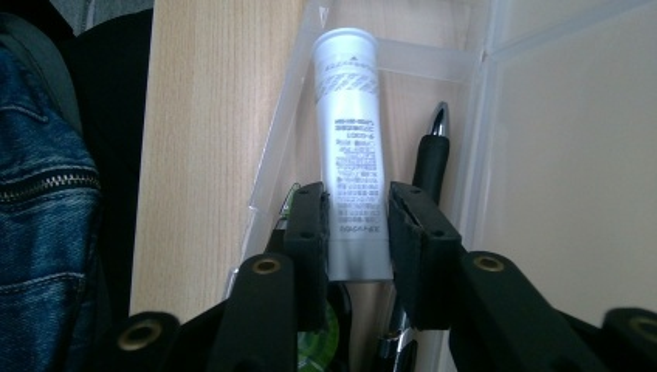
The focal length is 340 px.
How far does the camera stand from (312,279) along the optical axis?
0.234ft

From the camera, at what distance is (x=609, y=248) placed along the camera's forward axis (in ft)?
0.41

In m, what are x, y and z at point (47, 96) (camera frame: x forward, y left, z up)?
(0.218, 0.183, 0.058)

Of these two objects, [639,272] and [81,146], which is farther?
[81,146]

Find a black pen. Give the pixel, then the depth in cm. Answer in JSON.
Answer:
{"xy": [429, 158], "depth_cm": 13.2}

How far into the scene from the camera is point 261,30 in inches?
6.08

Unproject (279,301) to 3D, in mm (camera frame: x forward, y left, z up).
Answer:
(58, 8, -20)

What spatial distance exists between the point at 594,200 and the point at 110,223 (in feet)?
0.84

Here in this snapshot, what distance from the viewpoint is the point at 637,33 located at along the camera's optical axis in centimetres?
14.1

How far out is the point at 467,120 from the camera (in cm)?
13.8

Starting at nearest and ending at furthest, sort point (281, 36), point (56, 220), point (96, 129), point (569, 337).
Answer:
point (569, 337) < point (281, 36) < point (56, 220) < point (96, 129)

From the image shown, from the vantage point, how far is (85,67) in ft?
0.84

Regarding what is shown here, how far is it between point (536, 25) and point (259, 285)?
15.9 cm

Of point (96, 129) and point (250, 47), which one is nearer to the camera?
point (250, 47)

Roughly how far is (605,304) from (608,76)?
0.09 meters

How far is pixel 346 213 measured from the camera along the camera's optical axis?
91mm

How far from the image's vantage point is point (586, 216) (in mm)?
127

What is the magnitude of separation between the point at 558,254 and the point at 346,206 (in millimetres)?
90

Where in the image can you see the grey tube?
(352, 140)
